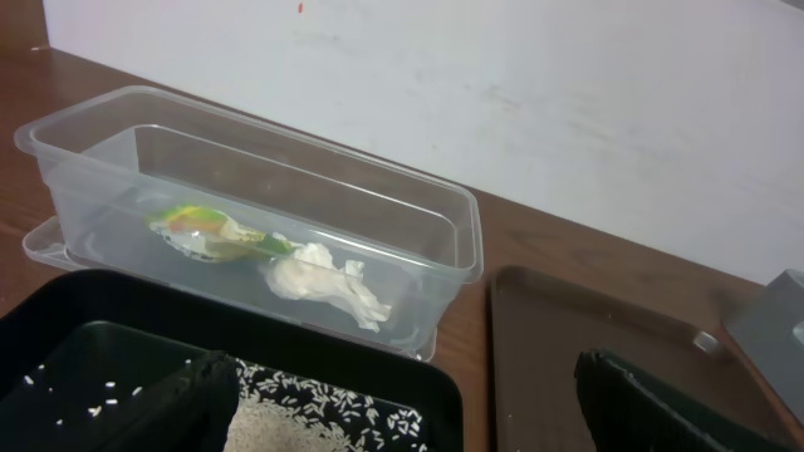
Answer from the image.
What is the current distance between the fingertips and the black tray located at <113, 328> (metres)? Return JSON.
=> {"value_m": 0.267}
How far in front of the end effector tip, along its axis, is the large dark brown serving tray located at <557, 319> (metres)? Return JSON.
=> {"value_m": 0.269}
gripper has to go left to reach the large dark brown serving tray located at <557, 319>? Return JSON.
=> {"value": false}
